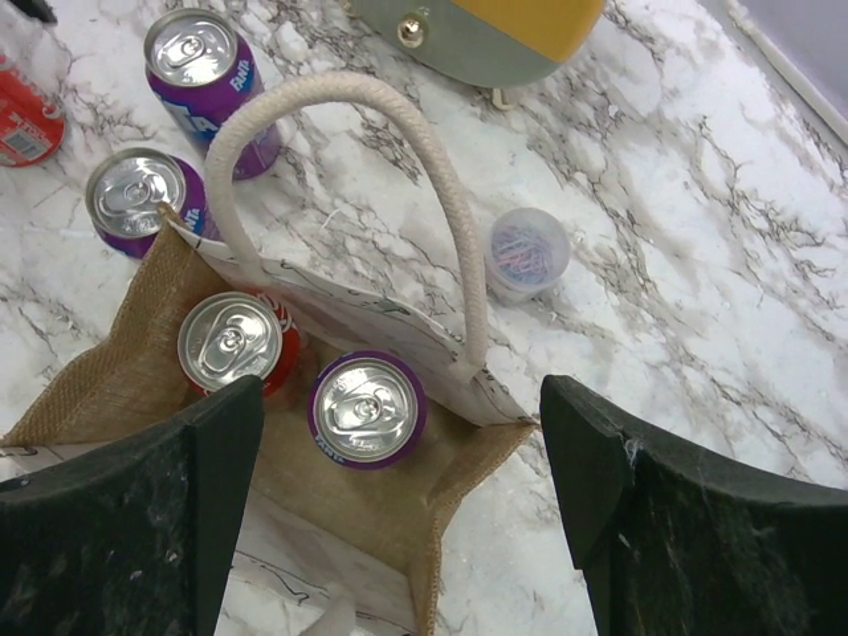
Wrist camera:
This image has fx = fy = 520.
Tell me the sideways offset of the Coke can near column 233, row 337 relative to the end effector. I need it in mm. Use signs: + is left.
+93
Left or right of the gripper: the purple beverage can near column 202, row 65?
left
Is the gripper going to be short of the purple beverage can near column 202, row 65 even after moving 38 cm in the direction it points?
No
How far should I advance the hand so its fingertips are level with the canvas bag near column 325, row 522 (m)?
0.043
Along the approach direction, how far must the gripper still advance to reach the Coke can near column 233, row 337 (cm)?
8.7
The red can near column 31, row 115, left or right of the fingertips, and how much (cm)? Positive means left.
+27.1
